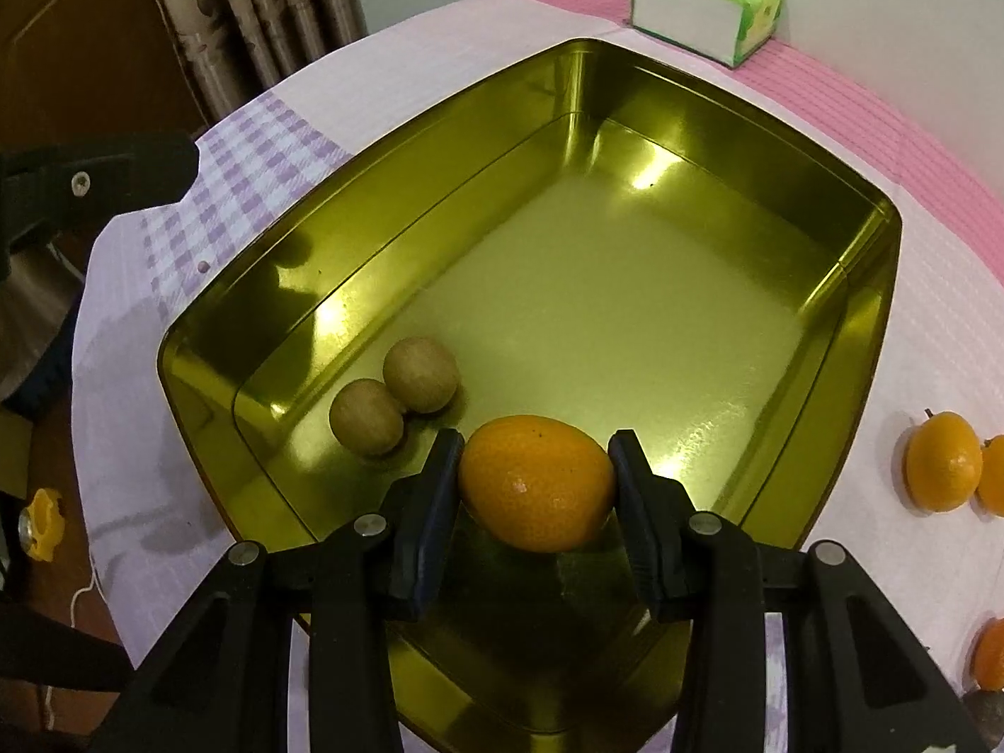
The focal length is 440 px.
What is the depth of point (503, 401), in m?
0.145
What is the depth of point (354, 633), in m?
0.050
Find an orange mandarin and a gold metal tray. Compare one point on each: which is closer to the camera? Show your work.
Orange mandarin: pixel (538, 484), depth ≈ 9.5 cm
Gold metal tray: pixel (885, 275), depth ≈ 11.6 cm
Compare the depths: 9.5 < 11.6
Answer: orange mandarin
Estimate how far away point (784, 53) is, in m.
0.289
